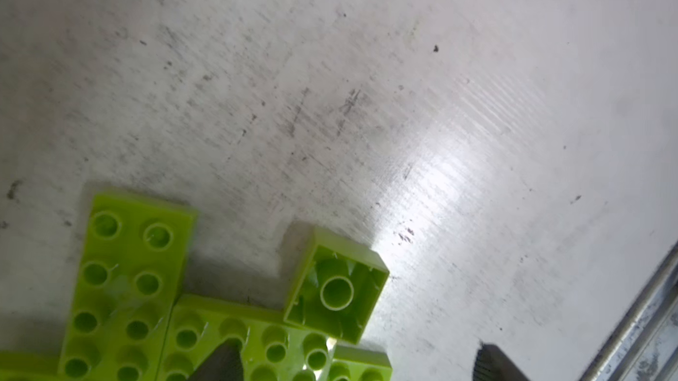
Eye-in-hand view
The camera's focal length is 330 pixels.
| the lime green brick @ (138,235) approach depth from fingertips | 1.1 inches |
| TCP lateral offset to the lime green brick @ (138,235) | 2.9 inches left |
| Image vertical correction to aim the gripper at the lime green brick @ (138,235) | Up |
